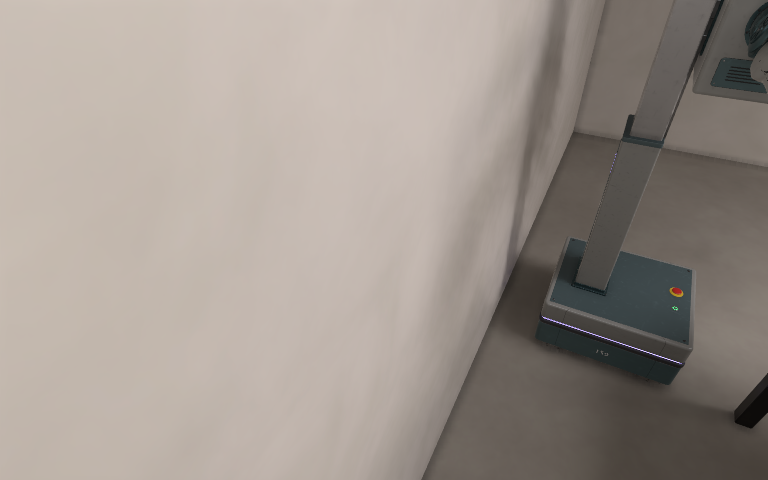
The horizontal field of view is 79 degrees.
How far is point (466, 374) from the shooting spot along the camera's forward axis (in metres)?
1.857

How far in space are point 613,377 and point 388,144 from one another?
1.662 m

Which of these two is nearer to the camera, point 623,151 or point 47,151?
point 47,151

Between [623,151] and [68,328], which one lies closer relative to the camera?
[68,328]

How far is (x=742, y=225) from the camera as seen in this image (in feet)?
8.099

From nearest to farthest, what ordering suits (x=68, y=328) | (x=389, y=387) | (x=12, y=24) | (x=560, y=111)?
1. (x=12, y=24)
2. (x=68, y=328)
3. (x=389, y=387)
4. (x=560, y=111)

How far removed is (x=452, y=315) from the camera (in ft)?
4.200

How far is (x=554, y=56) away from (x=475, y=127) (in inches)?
34.29

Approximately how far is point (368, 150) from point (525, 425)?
1490 mm

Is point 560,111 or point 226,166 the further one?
point 560,111

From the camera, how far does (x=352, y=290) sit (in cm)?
62.9

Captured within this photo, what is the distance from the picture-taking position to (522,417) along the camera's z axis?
173.0cm

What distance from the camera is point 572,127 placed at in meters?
3.139

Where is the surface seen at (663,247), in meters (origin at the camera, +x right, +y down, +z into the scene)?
(1.415, 0.038, 2.370)

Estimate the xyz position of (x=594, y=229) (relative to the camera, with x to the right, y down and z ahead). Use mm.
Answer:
(748, -37, 1665)

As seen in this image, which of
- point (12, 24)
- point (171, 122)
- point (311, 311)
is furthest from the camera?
point (311, 311)

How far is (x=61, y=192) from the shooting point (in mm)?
250

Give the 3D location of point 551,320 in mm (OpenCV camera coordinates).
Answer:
(661, 317, 1847)

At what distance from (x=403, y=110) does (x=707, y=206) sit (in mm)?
2659

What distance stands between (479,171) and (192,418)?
2.798 ft

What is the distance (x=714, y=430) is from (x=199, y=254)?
196.9 cm

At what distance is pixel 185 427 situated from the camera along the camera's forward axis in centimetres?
39.6

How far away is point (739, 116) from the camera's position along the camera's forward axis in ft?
9.058
